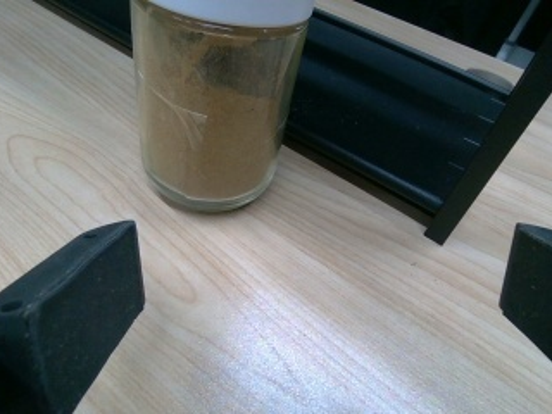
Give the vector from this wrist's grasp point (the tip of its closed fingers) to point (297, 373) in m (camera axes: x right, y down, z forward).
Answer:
(-0.004, 0.061, 0.039)

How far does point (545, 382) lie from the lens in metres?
0.165

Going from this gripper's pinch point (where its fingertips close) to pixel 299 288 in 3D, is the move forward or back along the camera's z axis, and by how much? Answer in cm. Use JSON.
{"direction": "forward", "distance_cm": 6.8}

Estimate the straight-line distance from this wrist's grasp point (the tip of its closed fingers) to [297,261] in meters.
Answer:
0.082

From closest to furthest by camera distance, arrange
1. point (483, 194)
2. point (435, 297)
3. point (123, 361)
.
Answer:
point (123, 361), point (435, 297), point (483, 194)

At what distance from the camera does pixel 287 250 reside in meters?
0.195

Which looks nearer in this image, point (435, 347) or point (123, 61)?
point (435, 347)

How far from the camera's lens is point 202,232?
195 millimetres

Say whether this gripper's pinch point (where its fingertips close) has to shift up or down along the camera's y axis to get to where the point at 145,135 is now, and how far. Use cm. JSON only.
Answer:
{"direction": "up", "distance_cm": 4.1}

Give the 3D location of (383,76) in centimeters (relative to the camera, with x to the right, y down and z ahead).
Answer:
(9.0, -10.8, 30.8)

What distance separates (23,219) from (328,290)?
14.9 centimetres

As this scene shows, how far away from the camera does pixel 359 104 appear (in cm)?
27.3

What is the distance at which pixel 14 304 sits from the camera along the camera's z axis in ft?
0.206

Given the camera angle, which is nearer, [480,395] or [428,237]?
[480,395]

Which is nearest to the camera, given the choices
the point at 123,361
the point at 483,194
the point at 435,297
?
the point at 123,361

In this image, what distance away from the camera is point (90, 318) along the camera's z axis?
2.96 inches

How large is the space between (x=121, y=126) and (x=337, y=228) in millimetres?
153

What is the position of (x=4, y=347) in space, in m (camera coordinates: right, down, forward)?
(-0.043, 0.022, 0.061)

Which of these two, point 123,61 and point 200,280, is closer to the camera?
point 200,280

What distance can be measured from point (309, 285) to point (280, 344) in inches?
1.34

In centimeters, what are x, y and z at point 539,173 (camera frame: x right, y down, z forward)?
(20.1, -2.6, 27.9)

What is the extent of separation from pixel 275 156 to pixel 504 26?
1.456 meters

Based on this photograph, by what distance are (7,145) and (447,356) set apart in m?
0.254

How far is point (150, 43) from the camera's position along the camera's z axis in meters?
0.151

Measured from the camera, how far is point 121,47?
323 mm

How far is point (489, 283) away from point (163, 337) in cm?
16.9

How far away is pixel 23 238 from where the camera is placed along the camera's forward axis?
17.4 cm
